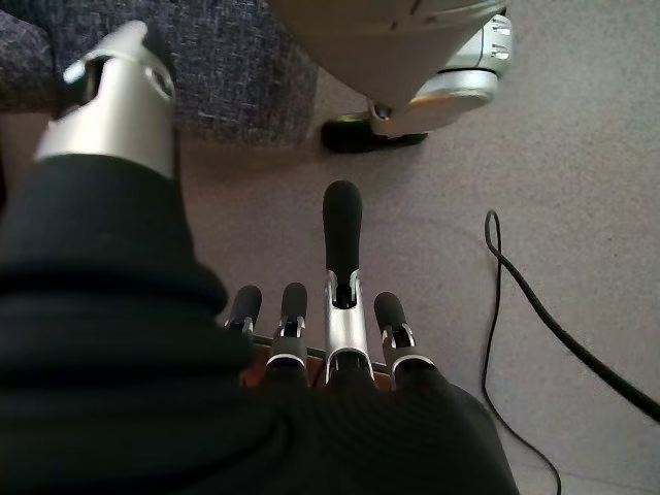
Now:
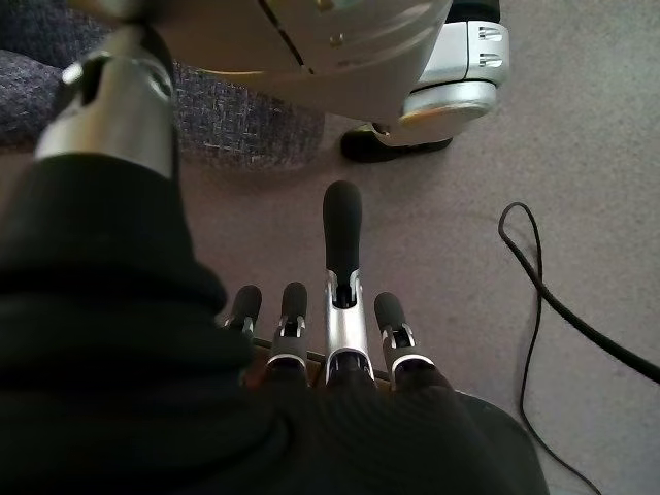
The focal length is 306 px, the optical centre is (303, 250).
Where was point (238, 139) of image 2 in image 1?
[236, 110]
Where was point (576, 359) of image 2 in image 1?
[532, 341]
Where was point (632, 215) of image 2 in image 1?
[584, 208]
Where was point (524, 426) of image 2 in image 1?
[486, 405]
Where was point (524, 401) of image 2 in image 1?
[486, 382]
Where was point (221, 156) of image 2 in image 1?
[216, 127]
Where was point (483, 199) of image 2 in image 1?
[454, 192]
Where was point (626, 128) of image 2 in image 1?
[581, 129]
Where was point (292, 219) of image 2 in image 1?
[270, 207]
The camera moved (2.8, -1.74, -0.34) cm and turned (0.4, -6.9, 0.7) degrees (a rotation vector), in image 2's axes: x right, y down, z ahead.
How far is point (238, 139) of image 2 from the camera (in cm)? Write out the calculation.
Same point in image 1: (236, 110)
Lens distortion: small
With the camera's turn undone = (236, 110) rotated by (-0.4, 6.9, -0.7) degrees = (272, 116)
Parallax in x = 272 - 238 = 34 px
Pixels from centre = 272 - 303 = -31 px
Depth = (focal length * move right - pixels from centre * move ahead) / parallax = (306 * 2.8 - (-31) * (-0.34)) / 34 = (856.8 - 10.54) / 34 = 846.26 / 34 = 24.9 cm
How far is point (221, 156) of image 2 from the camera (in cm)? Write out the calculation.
Same point in image 1: (216, 127)
Lens distortion: small
With the camera's turn undone = (216, 127) rotated by (-0.4, 6.9, -0.7) degrees = (253, 134)
Parallax in x = 253 - 221 = 32 px
Pixels from centre = 253 - 303 = -50 px
Depth = (focal length * move right - pixels from centre * move ahead) / parallax = (306 * 2.8 - (-50) * (-0.34)) / 32 = (856.8 - 17) / 32 = 839.8 / 32 = 26.2 cm
